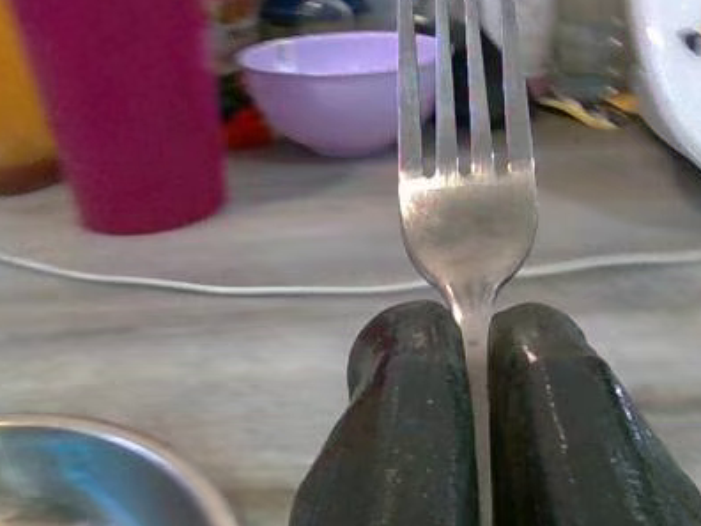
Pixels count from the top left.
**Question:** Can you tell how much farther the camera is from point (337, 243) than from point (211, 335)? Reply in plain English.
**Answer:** Point (337, 243) sits deeper in the scene than point (211, 335), by 0.069m.

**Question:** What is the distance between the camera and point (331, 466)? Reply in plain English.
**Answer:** The camera depth at point (331, 466) is 0.067m.

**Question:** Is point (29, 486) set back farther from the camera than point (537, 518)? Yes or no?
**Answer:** Yes.

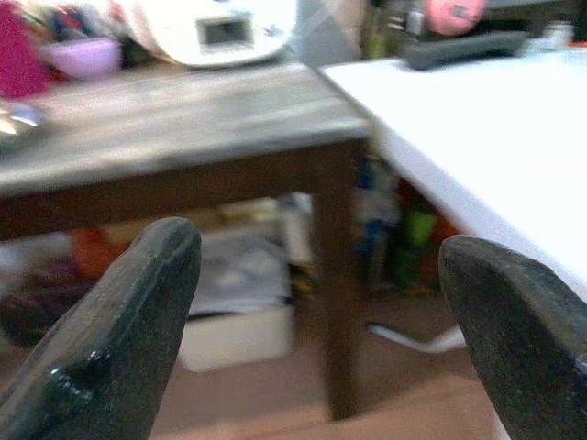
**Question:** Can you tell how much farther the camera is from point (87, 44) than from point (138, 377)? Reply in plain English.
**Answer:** Point (87, 44) sits deeper in the scene than point (138, 377), by 0.757m.

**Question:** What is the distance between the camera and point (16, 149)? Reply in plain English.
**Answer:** The camera depth at point (16, 149) is 0.437m.

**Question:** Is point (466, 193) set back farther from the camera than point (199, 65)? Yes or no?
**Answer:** No.

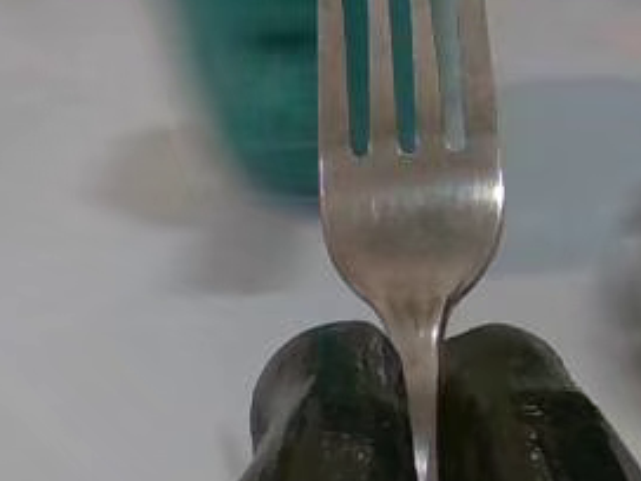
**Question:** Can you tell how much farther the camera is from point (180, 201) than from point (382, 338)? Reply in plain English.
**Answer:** Point (180, 201) sits deeper in the scene than point (382, 338), by 0.161m.

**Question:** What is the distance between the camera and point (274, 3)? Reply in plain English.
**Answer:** The camera depth at point (274, 3) is 0.201m.

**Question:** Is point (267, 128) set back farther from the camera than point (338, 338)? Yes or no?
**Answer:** Yes.

